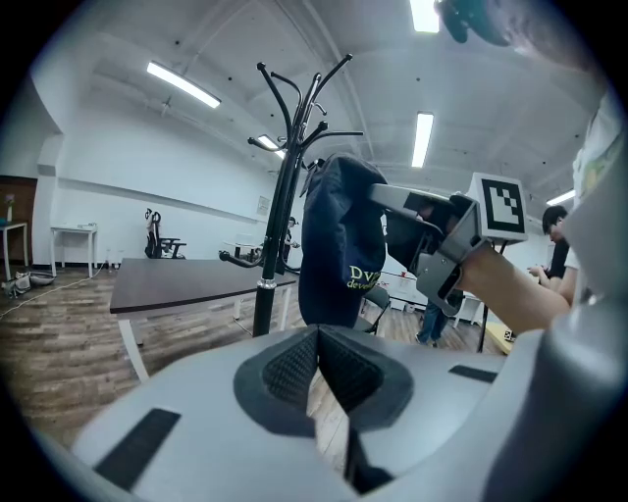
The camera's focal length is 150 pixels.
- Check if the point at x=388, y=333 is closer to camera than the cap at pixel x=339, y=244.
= No.
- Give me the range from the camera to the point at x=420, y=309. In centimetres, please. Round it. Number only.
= 286
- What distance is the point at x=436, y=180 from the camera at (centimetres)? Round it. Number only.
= 278
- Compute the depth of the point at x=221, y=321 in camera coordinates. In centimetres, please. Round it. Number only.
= 150
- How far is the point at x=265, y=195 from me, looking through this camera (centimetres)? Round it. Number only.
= 434
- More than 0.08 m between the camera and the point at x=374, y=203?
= Yes.
